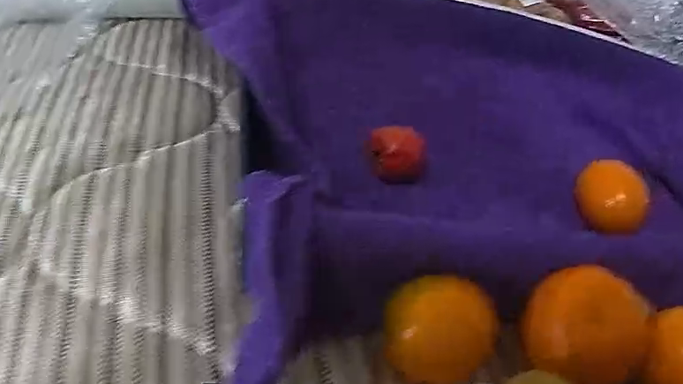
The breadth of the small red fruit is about twenty-two millimetres.
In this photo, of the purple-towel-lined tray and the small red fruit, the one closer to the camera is the small red fruit.
